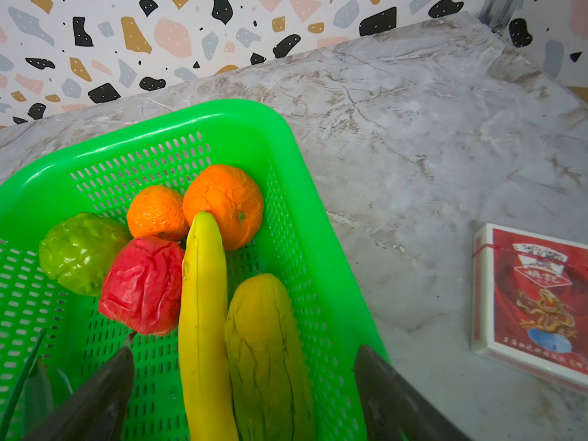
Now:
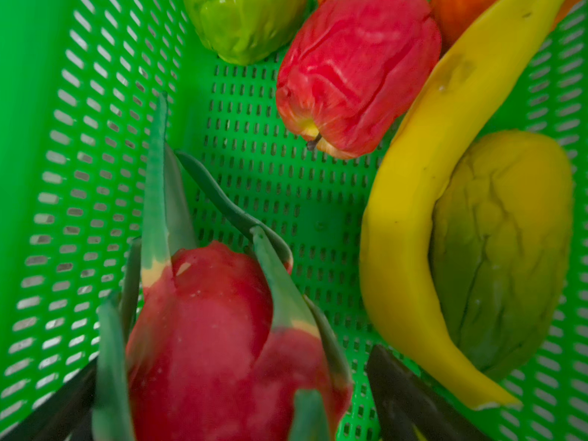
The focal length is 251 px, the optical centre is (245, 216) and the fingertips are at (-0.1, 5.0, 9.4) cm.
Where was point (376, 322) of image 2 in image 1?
out of view
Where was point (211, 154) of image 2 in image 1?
[88, 364]
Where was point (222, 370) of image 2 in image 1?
out of view
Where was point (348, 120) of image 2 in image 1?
[135, 317]
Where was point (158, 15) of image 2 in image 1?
[37, 289]
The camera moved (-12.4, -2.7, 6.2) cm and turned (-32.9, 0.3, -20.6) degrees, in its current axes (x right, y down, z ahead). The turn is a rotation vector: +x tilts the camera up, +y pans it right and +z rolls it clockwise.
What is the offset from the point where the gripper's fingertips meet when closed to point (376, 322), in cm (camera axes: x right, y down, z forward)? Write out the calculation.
Match in image 1: out of view, so can't triangulate
Depth by eye ≈ 13.1 cm
Right of the camera ≈ 6.8 cm
Down from the camera ≈ 5.2 cm
From the fingertips = (right, down, depth) - fingertips = (6.8, 5.2, 13.1) - (-0.1, 5.0, 9.4) = (6.9, 0.2, 3.7) cm
If I closed now, would that point be between the fingertips? no
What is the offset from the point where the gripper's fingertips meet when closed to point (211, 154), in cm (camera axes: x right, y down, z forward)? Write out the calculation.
Match in image 1: (88, 364)
Lens distortion: small
Without the rotation = (88, 364) rotated by (32.9, -0.3, 20.6) degrees = (86, 151)
Shift in x = 86 - 211 = -125 px
Pixels from centre = 86 - 245 = -159 px
Depth = (focal length · move right - pixels from centre · move ahead) / shift = (251 · (-12.4) - (-159) · 6.2) / (-125) = (-3112.4 - (-985.8)) / (-125) = -2126.6 / (-125) = 17.0 cm
Right of the camera ≈ -2.3 cm
Down from the camera ≈ -3.9 cm
From the fingertips = (right, down, depth) - fingertips = (-2.3, -3.9, 17.0) - (-0.1, 5.0, 9.4) = (-2.2, -8.9, 7.6) cm
If I closed now, would that point be between the fingertips? no
